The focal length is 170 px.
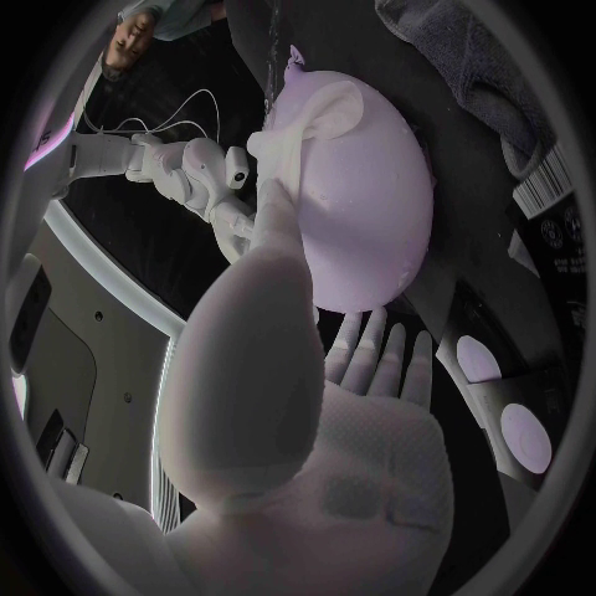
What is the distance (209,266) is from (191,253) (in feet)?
0.558

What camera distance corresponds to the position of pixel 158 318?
4.133 ft

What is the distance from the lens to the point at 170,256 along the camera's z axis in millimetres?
1143

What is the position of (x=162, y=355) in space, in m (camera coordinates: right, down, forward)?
(-1.231, 0.408, 1.193)

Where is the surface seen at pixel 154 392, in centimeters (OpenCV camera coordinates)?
(-119.4, 62.2, 101.0)

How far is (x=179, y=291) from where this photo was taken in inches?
53.13

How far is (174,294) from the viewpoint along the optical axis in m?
1.358

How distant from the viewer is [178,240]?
3.578 ft

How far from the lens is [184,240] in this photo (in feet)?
3.630

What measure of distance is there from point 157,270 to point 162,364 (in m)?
0.669

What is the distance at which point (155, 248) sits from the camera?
1.062 metres

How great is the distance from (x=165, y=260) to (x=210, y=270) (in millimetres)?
407

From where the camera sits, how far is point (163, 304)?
1352 mm

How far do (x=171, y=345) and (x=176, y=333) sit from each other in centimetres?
12.2

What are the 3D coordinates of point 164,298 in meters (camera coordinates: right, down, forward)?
(-1.318, -0.002, 1.348)

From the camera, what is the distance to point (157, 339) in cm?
119.1
